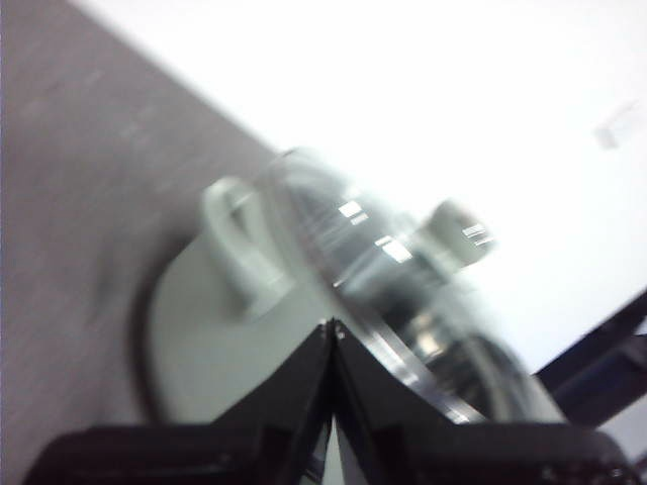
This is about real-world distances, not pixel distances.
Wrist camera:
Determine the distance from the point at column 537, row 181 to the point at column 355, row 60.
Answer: approx. 54.3 centimetres
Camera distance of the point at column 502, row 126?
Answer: approx. 94.0 centimetres
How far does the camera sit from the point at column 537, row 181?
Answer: approx. 105.8 centimetres
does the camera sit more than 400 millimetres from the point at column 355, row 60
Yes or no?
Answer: yes
